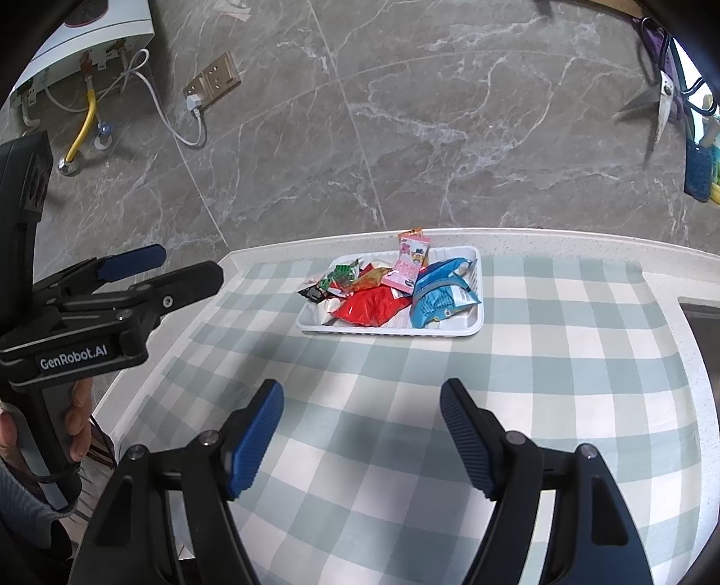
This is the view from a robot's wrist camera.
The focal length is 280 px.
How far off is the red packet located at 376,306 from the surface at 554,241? 12.7 in
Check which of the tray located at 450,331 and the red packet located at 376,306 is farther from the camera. The red packet
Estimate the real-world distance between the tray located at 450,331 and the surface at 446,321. 1.8 in
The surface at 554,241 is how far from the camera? 14.8 in
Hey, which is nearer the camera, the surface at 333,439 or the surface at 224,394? The surface at 333,439
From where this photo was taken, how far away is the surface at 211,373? 16.5 in
